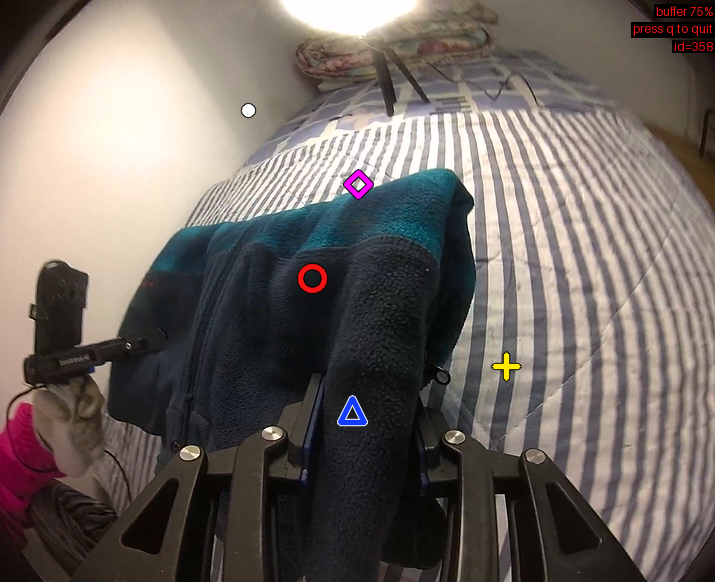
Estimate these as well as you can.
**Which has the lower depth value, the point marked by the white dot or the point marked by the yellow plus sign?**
The point marked by the yellow plus sign is nearer the lens.

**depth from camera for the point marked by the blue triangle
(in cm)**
The point marked by the blue triangle sits about 7.4 cm away.

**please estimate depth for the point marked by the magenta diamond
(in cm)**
Its depth is about 33.4 cm.

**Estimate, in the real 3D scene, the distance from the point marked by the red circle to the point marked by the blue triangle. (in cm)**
I get 6.5 cm.

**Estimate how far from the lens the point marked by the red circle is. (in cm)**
The camera is 12.2 cm from the point marked by the red circle.

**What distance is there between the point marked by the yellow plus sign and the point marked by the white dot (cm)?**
Straight line: 90.4 cm.

